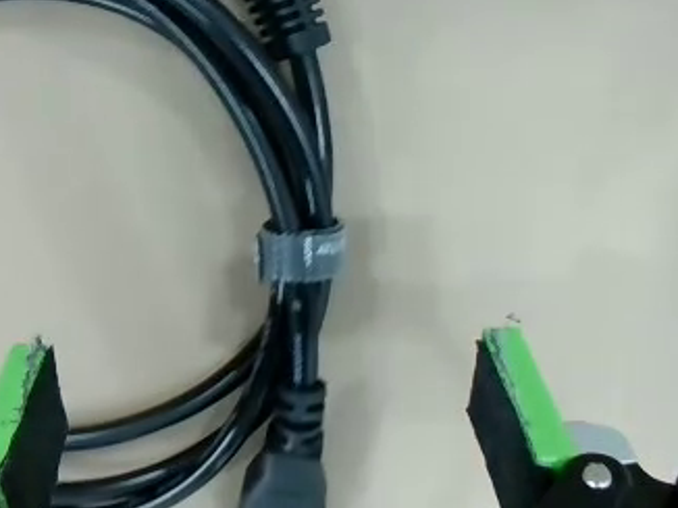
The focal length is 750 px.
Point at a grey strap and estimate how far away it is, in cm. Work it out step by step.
Location: (304, 257)
Edges: (256, 257), (343, 252)
Span in the image = sqrt((343 - 256)**2 + (257 - 252)**2) = 87 px
Actual span ~ 1.9 cm
Distance = focal length * actual span / span in the image = 750 * 1.9 / 87 = 16.4 cm
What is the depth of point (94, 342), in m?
0.188
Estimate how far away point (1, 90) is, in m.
0.179
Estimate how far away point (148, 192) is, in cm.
18.2
